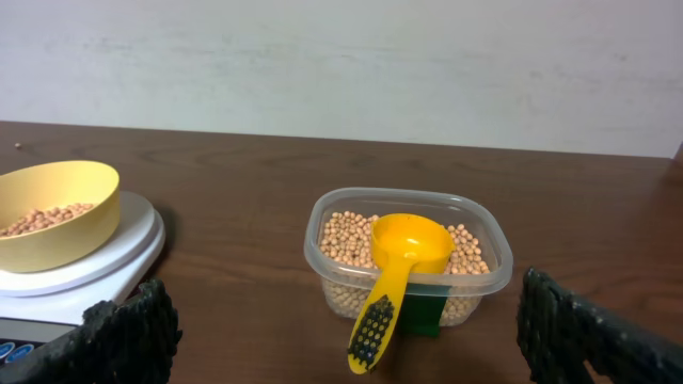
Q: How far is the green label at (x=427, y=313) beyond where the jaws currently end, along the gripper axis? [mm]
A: 129
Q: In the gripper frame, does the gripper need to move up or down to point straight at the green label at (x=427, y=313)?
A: down
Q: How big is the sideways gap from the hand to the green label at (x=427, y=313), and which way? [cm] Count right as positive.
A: +6.7
